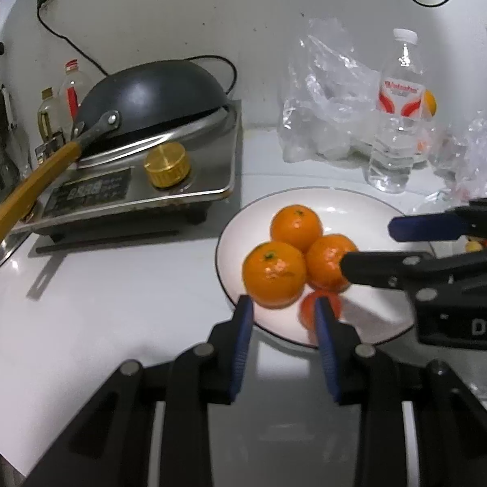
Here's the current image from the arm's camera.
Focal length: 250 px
Operator: Would a small pan to the right move the white plate at column 380, row 315 closer to the edge of the picture?
Robot: no
Operator: Suppose two copies of the white plate at column 380, row 315 slid sideways at the same speed in opposite directions. Which way, left or right, is the one that exits the photo first going?
Robot: right
